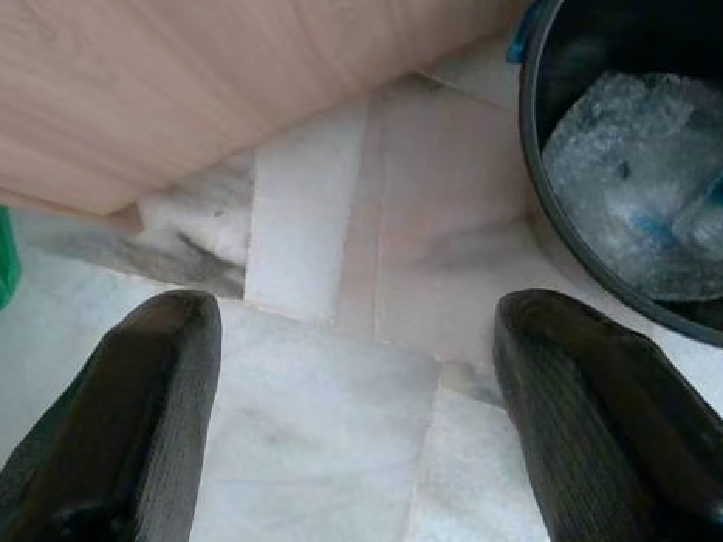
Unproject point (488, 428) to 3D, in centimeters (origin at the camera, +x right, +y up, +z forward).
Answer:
(12.9, -16.1, 65.7)

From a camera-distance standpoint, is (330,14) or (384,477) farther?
(384,477)

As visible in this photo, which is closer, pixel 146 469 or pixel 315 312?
pixel 146 469

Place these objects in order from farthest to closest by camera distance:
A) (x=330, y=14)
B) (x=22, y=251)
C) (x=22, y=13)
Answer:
1. (x=22, y=251)
2. (x=330, y=14)
3. (x=22, y=13)

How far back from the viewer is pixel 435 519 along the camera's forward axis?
0.655 meters

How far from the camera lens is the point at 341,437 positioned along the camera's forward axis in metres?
0.682

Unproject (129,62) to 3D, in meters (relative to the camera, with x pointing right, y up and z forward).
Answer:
(-0.154, 0.138, 0.404)

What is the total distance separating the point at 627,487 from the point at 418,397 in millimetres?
620

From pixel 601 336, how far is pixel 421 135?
2.111 feet

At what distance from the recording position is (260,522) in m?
0.687

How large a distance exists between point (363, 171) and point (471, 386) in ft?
0.859

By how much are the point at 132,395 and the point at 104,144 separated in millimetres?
493

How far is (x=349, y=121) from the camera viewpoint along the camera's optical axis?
715 millimetres

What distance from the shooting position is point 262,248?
28.33 inches

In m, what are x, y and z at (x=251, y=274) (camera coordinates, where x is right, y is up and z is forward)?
(-0.128, -0.005, 0.719)

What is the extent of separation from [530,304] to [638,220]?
53.7cm

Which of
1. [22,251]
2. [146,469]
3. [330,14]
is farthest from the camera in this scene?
[22,251]

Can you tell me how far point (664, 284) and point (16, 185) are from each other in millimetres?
574

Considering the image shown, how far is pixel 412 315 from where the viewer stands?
68.5cm

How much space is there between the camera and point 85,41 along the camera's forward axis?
1.186 ft

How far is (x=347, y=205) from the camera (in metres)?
0.708

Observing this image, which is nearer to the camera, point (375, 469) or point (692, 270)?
point (692, 270)

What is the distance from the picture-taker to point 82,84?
0.405 metres
